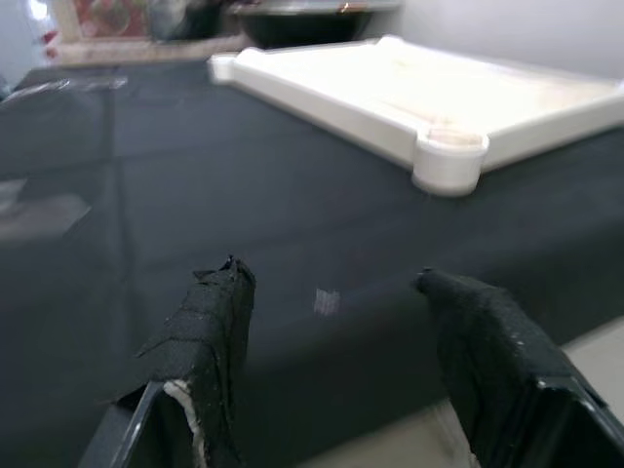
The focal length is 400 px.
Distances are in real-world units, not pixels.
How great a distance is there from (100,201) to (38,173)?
0.095m

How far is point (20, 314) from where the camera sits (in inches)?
8.23

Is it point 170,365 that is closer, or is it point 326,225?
point 170,365

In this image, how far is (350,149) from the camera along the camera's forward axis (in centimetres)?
40.2

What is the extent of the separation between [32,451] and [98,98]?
0.537 m

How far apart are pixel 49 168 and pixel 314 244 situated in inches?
10.76

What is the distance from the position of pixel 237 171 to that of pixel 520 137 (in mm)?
269

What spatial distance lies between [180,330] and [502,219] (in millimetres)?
276

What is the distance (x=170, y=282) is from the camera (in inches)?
9.06

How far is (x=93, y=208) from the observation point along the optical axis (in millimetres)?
302

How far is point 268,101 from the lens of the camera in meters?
0.558

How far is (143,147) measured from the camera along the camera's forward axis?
1.337 feet

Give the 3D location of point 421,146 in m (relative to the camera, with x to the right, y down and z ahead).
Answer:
(0.088, -0.074, 0.334)

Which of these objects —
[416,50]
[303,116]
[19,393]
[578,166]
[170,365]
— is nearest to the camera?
[170,365]

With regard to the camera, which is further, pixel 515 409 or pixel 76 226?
pixel 76 226

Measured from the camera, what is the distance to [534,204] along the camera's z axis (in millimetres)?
311

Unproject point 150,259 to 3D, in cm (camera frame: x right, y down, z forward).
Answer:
(-10.3, 1.5, 24.8)

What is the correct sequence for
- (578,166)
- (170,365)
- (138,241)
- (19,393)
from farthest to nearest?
(578,166) → (138,241) → (19,393) → (170,365)

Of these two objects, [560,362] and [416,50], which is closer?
[560,362]

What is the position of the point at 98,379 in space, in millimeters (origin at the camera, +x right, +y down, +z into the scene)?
(-97, 65, 178)

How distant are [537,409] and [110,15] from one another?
1293 mm

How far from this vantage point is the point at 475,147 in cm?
32.8

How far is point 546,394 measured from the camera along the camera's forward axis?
2.38 inches
